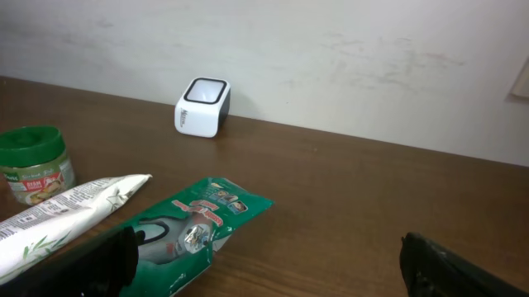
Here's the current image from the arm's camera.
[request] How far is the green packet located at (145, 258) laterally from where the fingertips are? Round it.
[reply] For the green packet located at (145, 258): 11 cm to the left.
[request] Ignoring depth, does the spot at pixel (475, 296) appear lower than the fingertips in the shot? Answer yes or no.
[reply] Yes.
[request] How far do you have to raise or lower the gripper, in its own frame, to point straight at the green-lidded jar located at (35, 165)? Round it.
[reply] For the arm to point straight at the green-lidded jar located at (35, 165), its up/down shift in the tool frame is 8 cm down.
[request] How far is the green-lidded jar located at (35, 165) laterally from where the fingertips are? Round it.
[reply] For the green-lidded jar located at (35, 165): 27 cm to the left.
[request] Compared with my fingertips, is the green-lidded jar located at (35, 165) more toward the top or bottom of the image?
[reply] The green-lidded jar located at (35, 165) is nearer the top of the image than the fingertips.
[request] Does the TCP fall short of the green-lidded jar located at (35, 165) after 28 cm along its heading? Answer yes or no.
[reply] no
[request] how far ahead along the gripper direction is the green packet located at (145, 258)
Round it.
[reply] About 12 cm, forward only.
